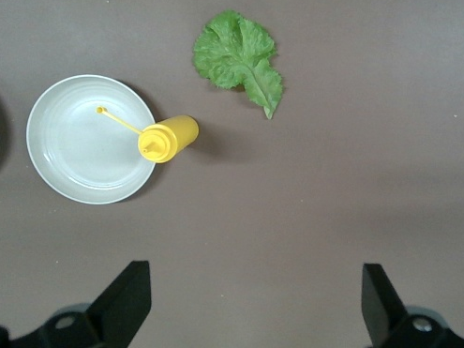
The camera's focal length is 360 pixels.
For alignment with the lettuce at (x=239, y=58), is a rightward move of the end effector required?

no

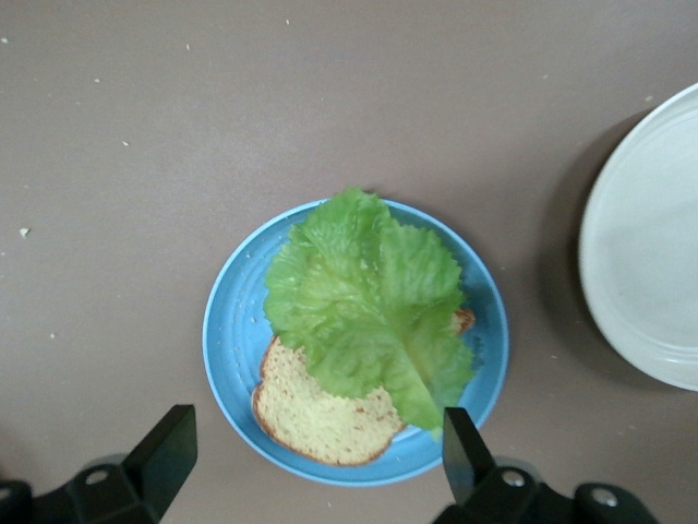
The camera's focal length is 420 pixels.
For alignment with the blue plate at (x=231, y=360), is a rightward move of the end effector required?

no

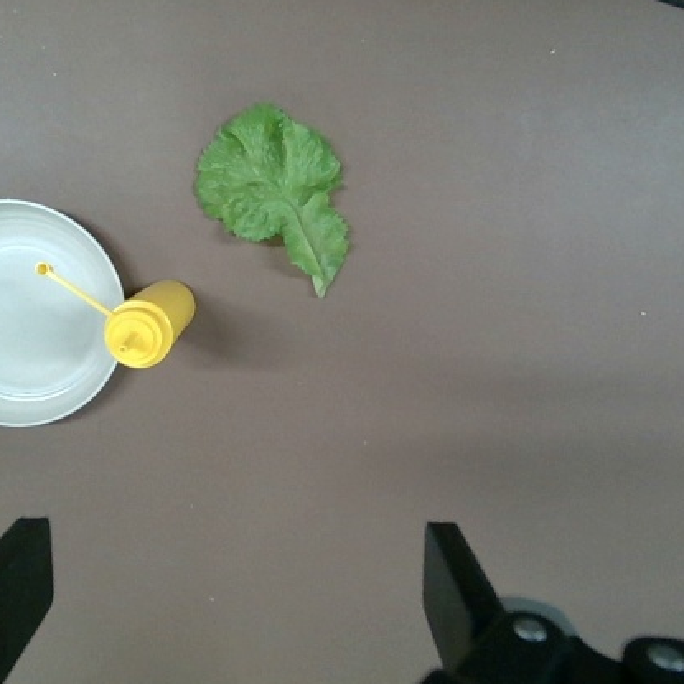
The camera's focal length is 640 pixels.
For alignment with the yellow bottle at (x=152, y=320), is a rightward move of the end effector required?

no

